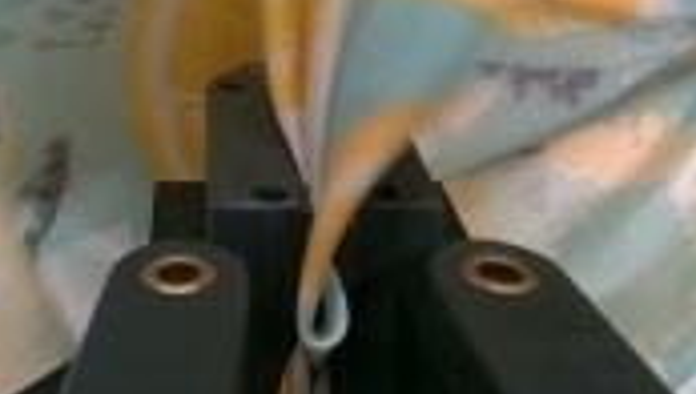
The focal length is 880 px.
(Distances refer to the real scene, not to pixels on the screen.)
1. What's the straight distance from the spot at (263, 255) over to the spot at (500, 219)?
4.6cm
2. Is the gap between the camera and the spot at (162, 299) smaller than 15cm? Yes or no?
yes
3. What's farther from the viewpoint: the spot at (263, 255) or the spot at (66, 207)?
the spot at (66, 207)
4. I'd like the distance from the camera to the spot at (617, 34).
13.6cm
5. What's the distance from my viewpoint to the spot at (525, 46)?
13.1cm
